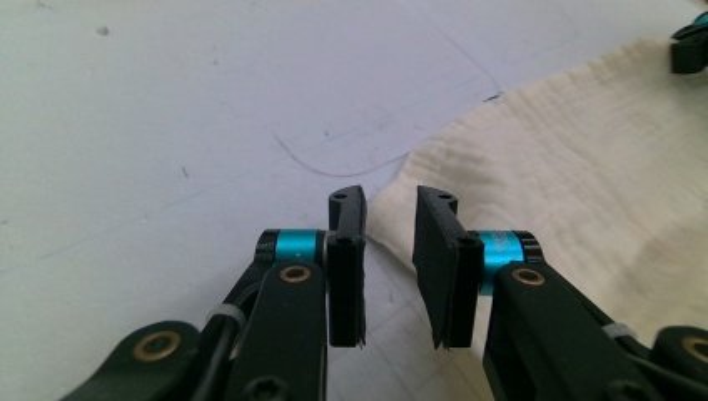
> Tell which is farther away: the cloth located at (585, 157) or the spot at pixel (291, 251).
the cloth located at (585, 157)
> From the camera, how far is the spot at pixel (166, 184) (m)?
around 0.143 meters
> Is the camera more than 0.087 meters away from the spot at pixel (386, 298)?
yes
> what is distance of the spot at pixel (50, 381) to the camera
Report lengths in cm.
around 10.1 centimeters
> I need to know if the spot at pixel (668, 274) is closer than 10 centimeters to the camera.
no
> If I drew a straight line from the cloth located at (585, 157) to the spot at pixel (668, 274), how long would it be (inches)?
around 2.8 inches
